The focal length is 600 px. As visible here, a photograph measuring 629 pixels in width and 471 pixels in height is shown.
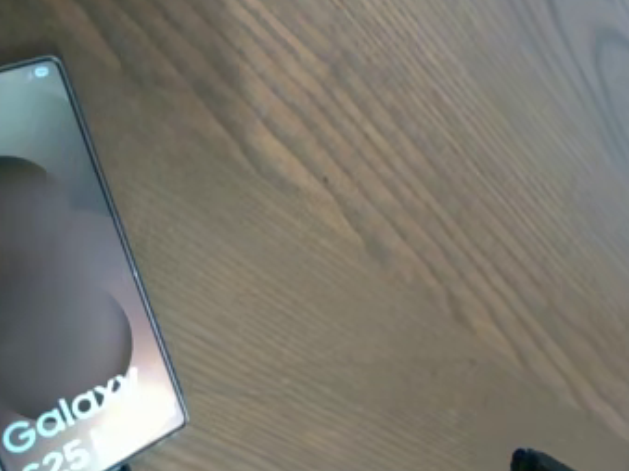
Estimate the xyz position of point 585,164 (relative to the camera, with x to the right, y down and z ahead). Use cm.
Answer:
(20.5, -5.4, 49.1)

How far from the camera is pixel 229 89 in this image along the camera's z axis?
281mm

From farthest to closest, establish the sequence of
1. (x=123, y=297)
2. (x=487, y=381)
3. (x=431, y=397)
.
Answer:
1. (x=487, y=381)
2. (x=431, y=397)
3. (x=123, y=297)

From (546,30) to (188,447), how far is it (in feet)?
1.212

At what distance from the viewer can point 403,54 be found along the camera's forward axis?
0.355m

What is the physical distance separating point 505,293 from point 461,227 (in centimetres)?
6.9

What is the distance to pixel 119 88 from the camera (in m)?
0.246

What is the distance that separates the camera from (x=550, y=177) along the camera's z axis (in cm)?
46.0

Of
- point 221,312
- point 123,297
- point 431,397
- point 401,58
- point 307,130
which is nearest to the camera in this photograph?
point 123,297

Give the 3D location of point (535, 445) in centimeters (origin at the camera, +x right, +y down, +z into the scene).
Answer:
(16.5, 15.9, 46.6)

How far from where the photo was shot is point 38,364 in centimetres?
21.7

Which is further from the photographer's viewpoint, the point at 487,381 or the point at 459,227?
the point at 487,381

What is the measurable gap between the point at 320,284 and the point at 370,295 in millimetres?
39

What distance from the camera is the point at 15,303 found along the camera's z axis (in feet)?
0.693

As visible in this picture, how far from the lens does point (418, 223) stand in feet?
1.211

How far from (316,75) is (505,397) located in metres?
0.267

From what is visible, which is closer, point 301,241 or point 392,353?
point 301,241

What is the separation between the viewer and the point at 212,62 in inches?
10.80

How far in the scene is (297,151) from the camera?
308mm

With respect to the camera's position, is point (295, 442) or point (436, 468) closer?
point (295, 442)

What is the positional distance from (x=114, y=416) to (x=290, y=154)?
0.150 metres

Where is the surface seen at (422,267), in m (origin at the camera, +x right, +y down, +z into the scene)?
(0.063, 0.020, 0.373)

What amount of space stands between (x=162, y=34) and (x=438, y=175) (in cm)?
19.2
